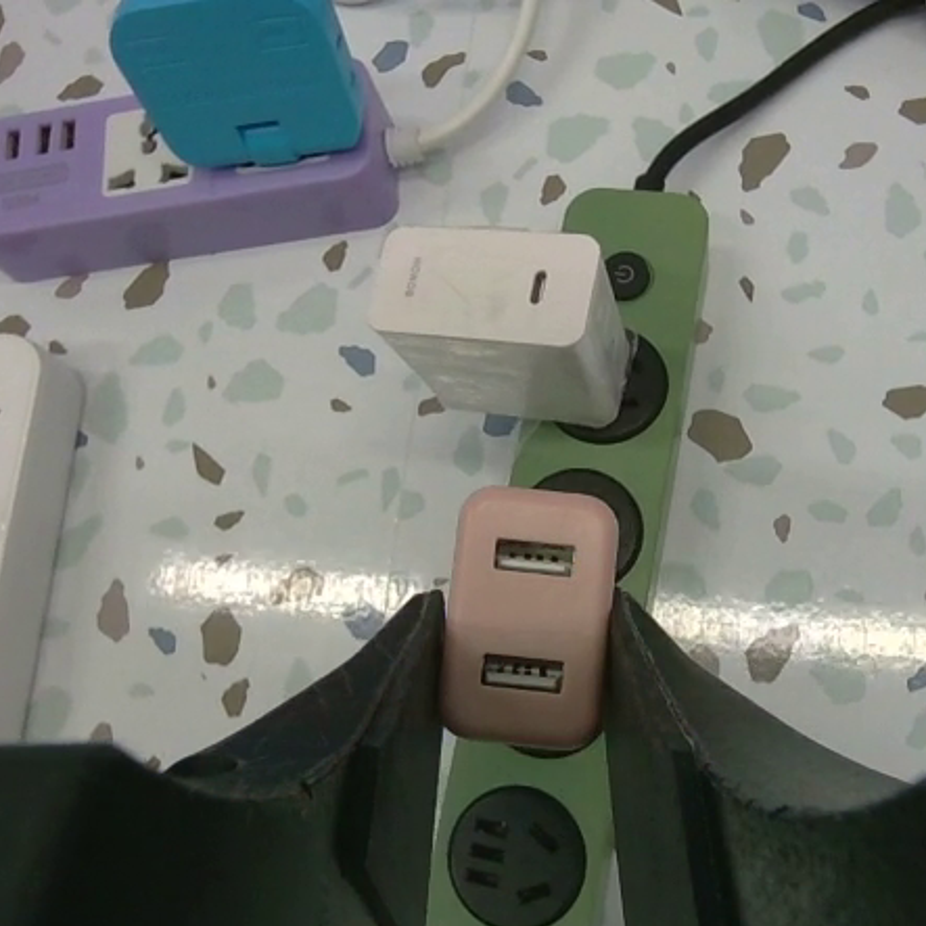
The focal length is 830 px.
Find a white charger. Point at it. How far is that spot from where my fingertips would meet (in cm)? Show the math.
Where the fingertips would meet: pixel (523, 613), depth ≈ 14.9 cm
White charger: pixel (494, 314), depth ≈ 19.1 cm
Forward = object depth − fingertip depth = 19.1 − 14.9 = 4.2 cm
Right of the fingertips ≈ -0.7 cm
Down from the fingertips ≈ -6.4 cm
Distance = √(forward² + right² + down²) = √(4.2² + (-0.7)² + (-6.4)²) = 7.7 cm
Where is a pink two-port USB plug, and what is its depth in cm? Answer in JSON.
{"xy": [527, 615], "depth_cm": 12.5}
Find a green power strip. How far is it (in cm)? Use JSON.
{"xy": [636, 264], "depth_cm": 24.8}
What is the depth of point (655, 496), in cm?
23.2
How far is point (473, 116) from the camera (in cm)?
29.0
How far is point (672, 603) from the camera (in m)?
0.255
